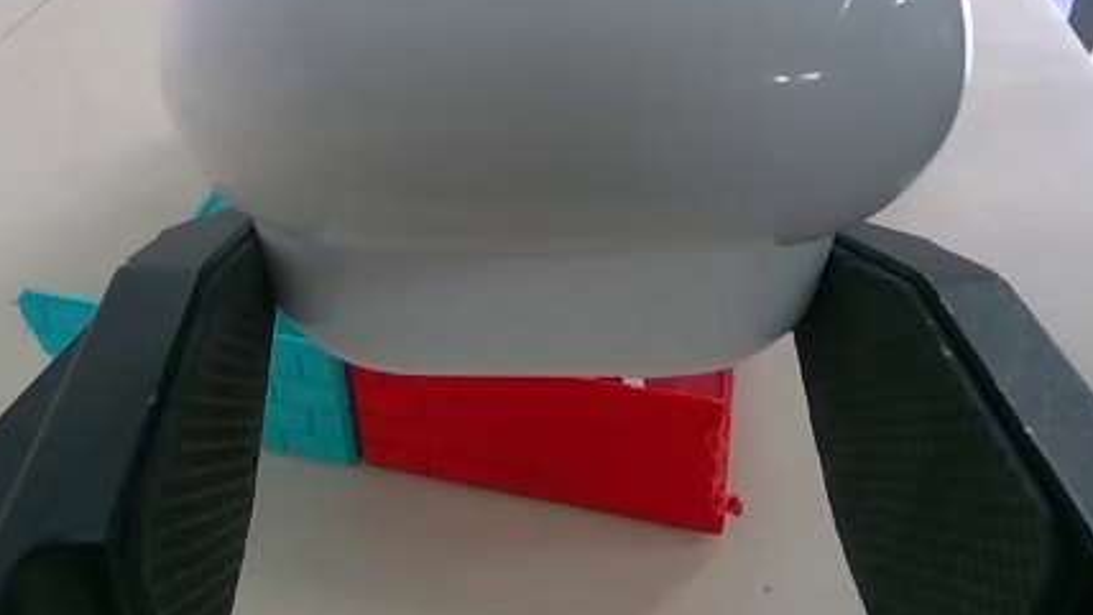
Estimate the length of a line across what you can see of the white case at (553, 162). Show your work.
Actual span ~ 5.6 cm
Edges: (198, 166), (931, 158)
Span in the image = sqrt((931 - 198)**2 + (166 - 158)**2) = 733 px
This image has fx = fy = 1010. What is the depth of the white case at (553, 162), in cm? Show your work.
Depth = focal length * actual span / span in the image = 1010 * 5.6 / 733 = 7.7 cm
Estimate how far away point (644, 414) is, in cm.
20.0
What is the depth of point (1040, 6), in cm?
44.4
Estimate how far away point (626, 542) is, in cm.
22.3
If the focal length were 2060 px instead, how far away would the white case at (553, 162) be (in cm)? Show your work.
Depth = focal length * actual span / span in the image = 2060 * 5.6 / 733 = 15.7 cm
